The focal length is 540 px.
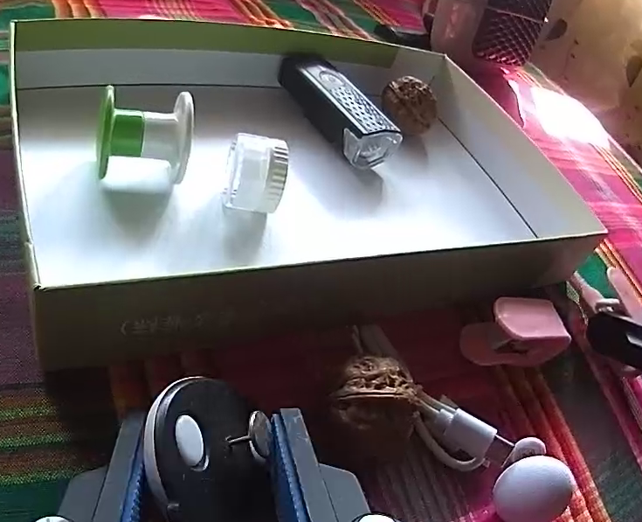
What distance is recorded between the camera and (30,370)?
127 millimetres

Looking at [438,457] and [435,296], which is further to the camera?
[435,296]

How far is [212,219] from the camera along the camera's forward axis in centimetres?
18.9

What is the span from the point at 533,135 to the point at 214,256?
11.59 inches

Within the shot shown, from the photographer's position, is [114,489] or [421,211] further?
[421,211]

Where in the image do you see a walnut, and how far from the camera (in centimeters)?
(411,99), 26.9 centimeters

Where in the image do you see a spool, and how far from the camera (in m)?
(146, 134), 0.176 m

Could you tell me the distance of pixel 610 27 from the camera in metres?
0.688

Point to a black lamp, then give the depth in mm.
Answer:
[340,112], 234 mm

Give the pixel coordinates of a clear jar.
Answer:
(256,174)

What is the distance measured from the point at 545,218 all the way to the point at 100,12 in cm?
27.5

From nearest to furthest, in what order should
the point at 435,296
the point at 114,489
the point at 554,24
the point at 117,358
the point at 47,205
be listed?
the point at 114,489
the point at 117,358
the point at 47,205
the point at 435,296
the point at 554,24

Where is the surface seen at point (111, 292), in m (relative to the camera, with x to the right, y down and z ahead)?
(-0.047, 0.007, 0.114)

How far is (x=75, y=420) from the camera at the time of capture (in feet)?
0.406

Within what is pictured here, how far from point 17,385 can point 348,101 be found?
18.2 cm

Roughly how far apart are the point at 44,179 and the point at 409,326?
0.141 m

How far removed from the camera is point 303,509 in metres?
0.082

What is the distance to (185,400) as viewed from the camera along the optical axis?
0.346ft

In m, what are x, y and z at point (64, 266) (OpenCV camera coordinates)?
(-0.078, 0.001, 0.152)

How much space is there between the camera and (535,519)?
0.141 metres

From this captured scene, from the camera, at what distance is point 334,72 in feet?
0.852

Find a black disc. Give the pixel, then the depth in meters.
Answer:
[212, 466], 0.101 meters
